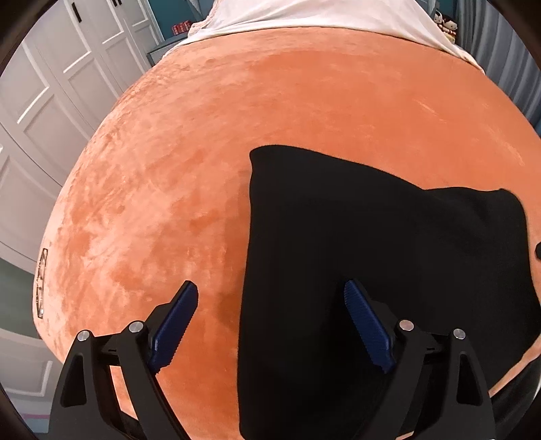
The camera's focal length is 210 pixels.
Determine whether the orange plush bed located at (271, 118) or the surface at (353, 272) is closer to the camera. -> The surface at (353, 272)
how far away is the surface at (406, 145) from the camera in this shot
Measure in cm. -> 21.2 cm
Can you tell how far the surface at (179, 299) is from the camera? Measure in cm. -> 9.9 cm
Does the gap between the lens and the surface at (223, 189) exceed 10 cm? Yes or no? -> Yes
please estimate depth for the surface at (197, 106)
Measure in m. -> 0.302 m
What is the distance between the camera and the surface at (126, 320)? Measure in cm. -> 16.2 cm
